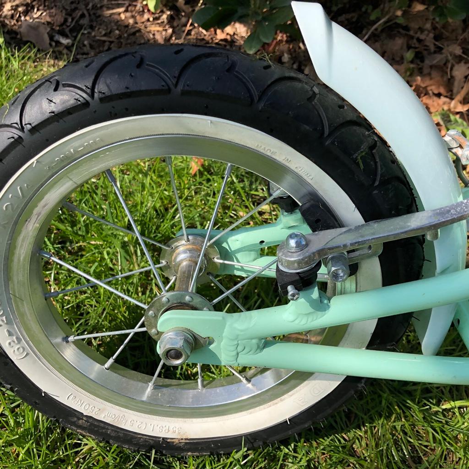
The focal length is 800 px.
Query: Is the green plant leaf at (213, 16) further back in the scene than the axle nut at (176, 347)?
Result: yes
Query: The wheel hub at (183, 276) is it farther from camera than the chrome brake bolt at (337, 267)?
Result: yes
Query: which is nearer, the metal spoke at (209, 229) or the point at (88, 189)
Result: the metal spoke at (209, 229)
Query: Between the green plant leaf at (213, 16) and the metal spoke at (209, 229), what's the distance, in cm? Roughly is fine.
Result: about 30 cm
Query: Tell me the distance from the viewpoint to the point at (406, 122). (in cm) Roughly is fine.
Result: about 46 cm
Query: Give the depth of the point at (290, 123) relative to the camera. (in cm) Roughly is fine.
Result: about 47 cm
